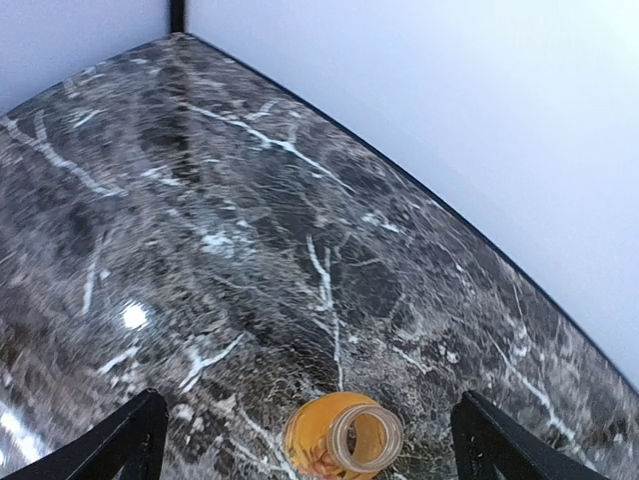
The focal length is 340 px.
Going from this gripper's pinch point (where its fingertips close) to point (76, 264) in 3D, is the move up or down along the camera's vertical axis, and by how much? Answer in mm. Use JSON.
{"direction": "up", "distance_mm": 29}

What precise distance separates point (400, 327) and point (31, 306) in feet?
1.17

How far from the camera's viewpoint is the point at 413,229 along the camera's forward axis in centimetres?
38.9

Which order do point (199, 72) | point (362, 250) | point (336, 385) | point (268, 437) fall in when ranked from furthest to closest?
1. point (199, 72)
2. point (362, 250)
3. point (336, 385)
4. point (268, 437)

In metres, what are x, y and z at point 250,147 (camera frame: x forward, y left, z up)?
(0.398, 0.072, 0.112)

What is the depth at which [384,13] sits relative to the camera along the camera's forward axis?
13.29 inches

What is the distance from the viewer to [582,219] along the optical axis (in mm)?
323

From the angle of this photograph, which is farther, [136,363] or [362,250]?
[362,250]

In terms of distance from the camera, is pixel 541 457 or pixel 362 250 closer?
pixel 541 457

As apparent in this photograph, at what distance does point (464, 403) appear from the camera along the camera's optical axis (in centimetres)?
8.9

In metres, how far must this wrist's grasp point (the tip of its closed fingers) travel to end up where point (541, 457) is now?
0.07

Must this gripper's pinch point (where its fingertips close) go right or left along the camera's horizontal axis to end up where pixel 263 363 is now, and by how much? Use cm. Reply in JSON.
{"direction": "left", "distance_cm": 4.0}

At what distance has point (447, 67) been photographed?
33.4cm

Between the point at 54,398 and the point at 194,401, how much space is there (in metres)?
0.12

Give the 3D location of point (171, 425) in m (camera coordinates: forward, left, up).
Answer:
(0.227, 0.109, -0.145)

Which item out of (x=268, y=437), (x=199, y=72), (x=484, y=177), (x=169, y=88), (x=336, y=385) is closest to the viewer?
(x=268, y=437)

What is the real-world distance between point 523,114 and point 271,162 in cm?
29.7

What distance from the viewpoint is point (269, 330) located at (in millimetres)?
289

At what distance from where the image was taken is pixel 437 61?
33.8 cm

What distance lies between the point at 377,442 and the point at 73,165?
404 millimetres

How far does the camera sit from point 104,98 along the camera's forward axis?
393 mm

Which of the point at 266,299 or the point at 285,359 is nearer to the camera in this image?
the point at 285,359

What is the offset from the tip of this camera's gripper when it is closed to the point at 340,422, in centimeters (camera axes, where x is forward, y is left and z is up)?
(7.6, -1.6, -4.7)

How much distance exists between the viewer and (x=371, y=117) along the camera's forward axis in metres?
0.44

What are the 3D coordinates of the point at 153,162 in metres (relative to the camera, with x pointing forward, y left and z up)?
(0.354, 0.178, 0.088)

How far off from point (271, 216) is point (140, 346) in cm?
18.1

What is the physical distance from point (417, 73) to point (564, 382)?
42.8cm
